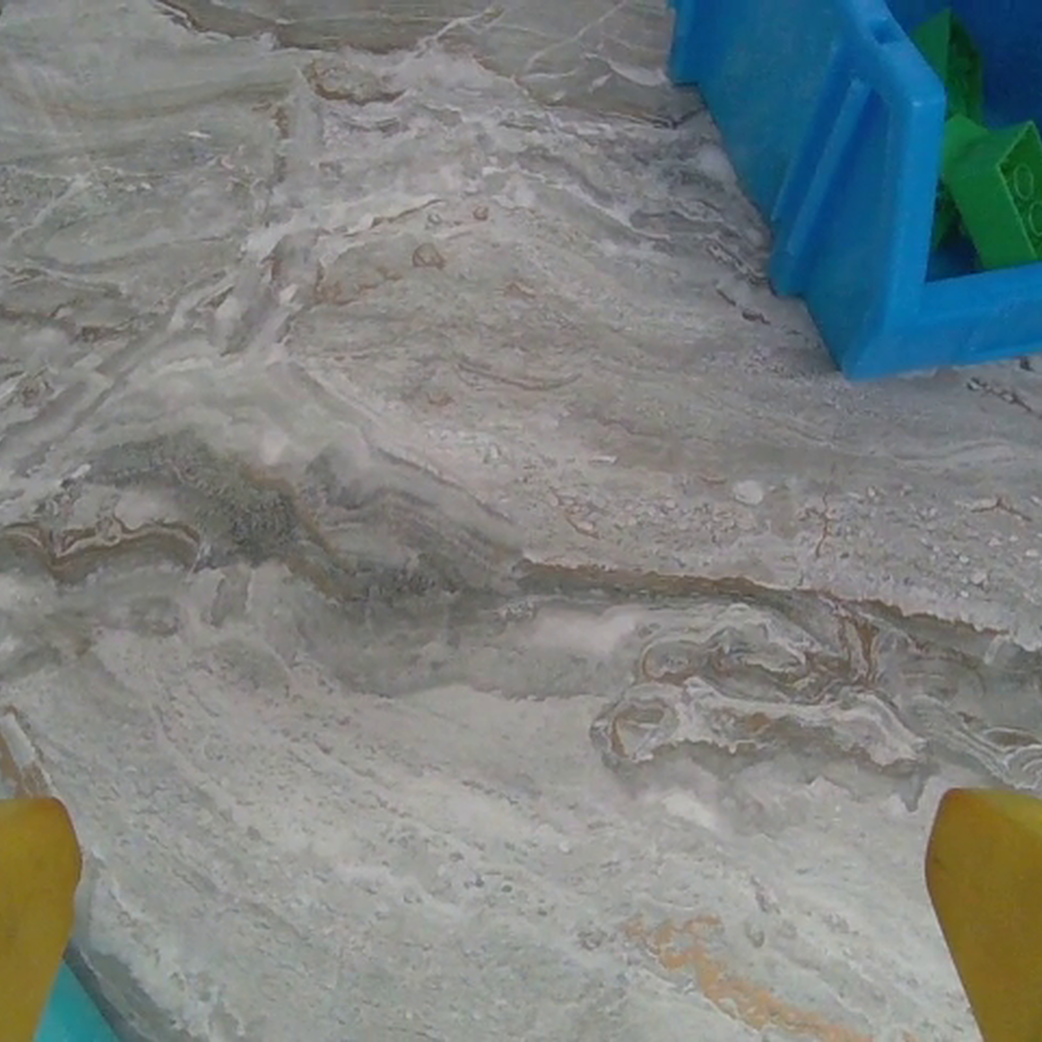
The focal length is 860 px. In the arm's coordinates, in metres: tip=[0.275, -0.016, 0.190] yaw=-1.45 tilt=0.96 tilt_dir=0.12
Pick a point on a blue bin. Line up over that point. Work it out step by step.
Blue bin: pixel (826, 98)
Spot straight below the gripper: (504, 939)
Error right in the image ≈ 0.108 m
Error up in the image ≈ 0.242 m
Image right, in the arm's axes = (cos(yaw), sin(yaw)) = (cos(-1.45), sin(-1.45)) = (0.121, -0.993)
Image up, in the arm's axes = (-sin(yaw), cos(yaw)) = (0.993, 0.121)
Move = error right × image right + error up × image up = 0.108 × (0.121, -0.993) + 0.242 × (0.993, 0.121) = (0.253, -0.078) m
Target = tip + move = (0.275, -0.016) + (0.253, -0.078) = (0.528, -0.094) m
Length of the move = √(0.253² + (-0.078)²) = 0.265 m
Lined up to begin with (within 0.02 m)? 0.265 ≥ 0.02, so no
